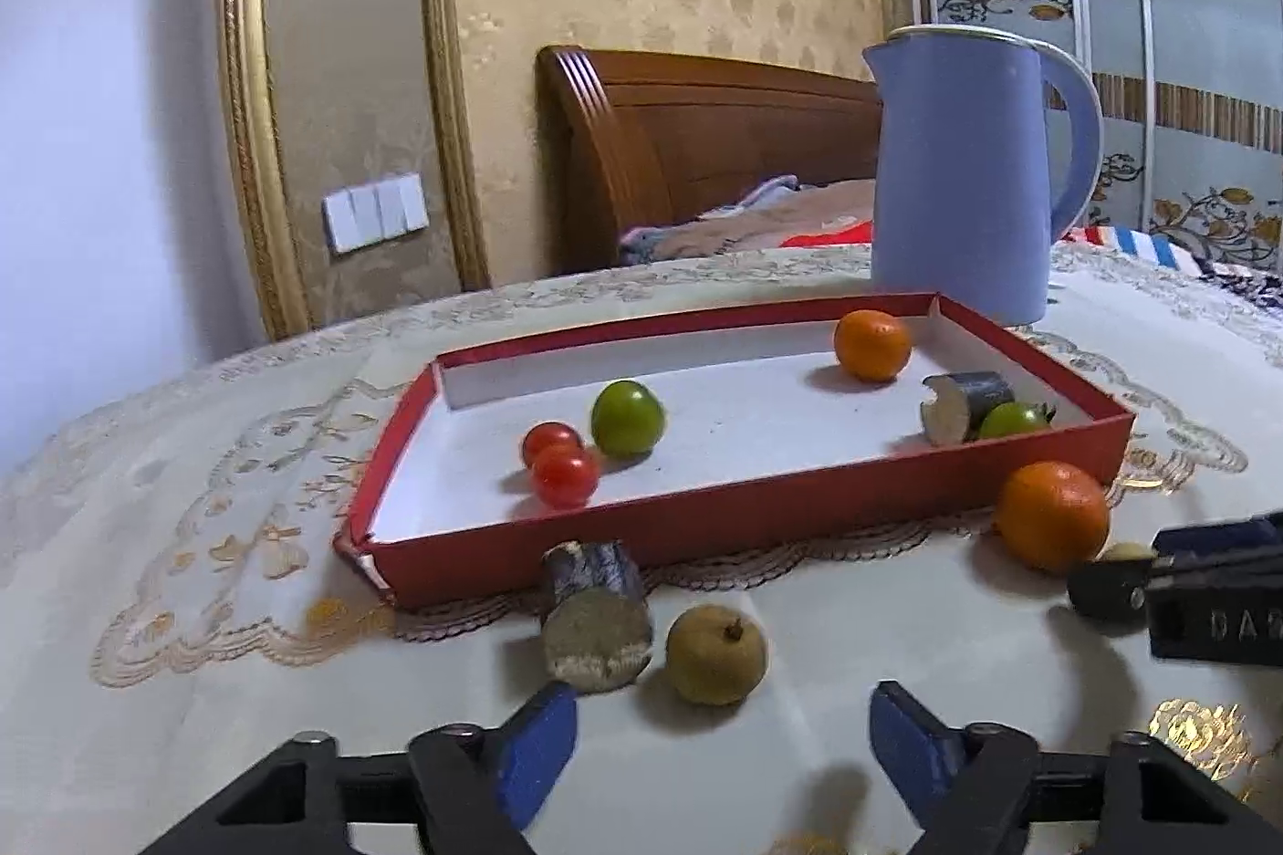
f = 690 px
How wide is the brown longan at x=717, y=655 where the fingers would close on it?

2.9 cm

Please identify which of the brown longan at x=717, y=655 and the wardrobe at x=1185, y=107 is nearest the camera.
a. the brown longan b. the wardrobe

a. the brown longan

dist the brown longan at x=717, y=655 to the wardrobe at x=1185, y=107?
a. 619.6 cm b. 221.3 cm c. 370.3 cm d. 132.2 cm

c. 370.3 cm

